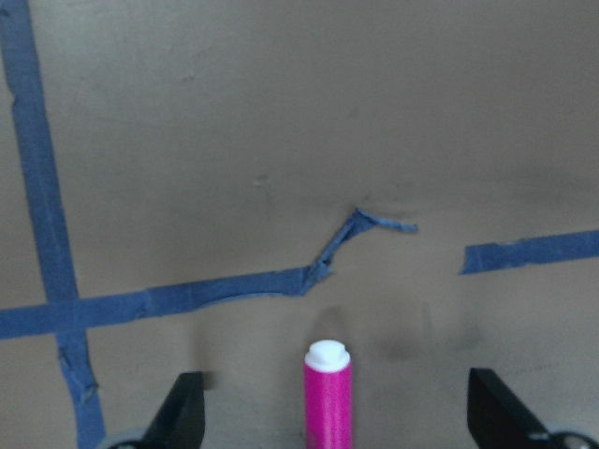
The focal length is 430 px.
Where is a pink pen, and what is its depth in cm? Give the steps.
Location: (328, 397)
Opposite edges: (304, 394), (352, 394)
Apparent size = 352 − 304 = 48 px
Physical size ≈ 1.6 cm
Depth = focal length × physical size / apparent size = 430 × 1.6 / 48 = 14.3 cm
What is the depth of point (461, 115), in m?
0.15
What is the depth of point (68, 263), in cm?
13.9
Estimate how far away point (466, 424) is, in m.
0.13
